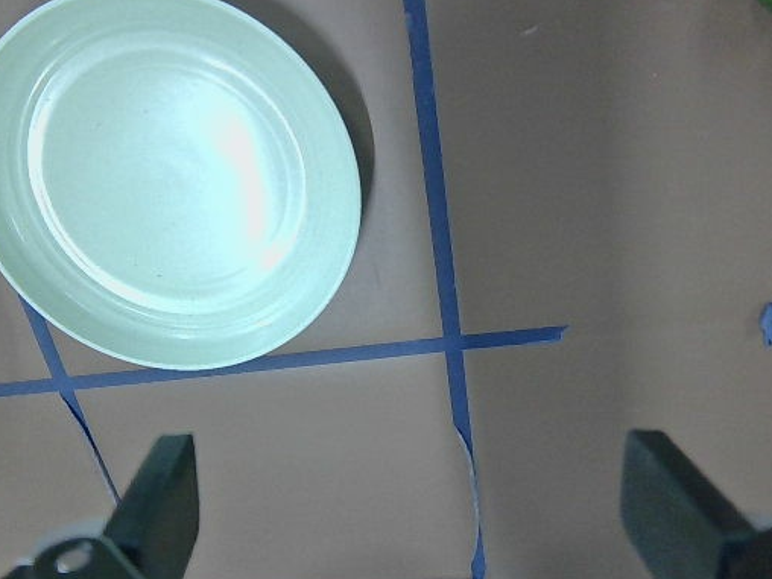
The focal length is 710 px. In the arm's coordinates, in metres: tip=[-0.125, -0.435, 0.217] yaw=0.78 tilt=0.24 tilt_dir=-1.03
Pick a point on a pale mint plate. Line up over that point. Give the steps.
Pale mint plate: pixel (160, 172)
Spot straight below the gripper: (412, 166)
Offset right in the picture: about -0.127 m
Offset up in the picture: about -0.001 m
Picture right, in the arm's axes = (cos(yaw), sin(yaw)) = (cos(0.78), sin(0.78)) = (0.711, 0.703)
Picture up, in the arm's axes = (-sin(yaw), cos(yaw)) = (-0.703, 0.711)
Move = offset right * picture right + offset up * picture up = -0.127 * (0.711, 0.703) + (-0.001) * (-0.703, 0.711) = (-0.090, -0.090) m
New position = tip + move = (-0.125, -0.435) + (-0.090, -0.090) = (-0.215, -0.525) m
Length of the move = sqrt((-0.090)^2 + (-0.090)^2) = 0.127 m
Already lined up (within 0.02 m)? 0.127 >= 0.02, so no
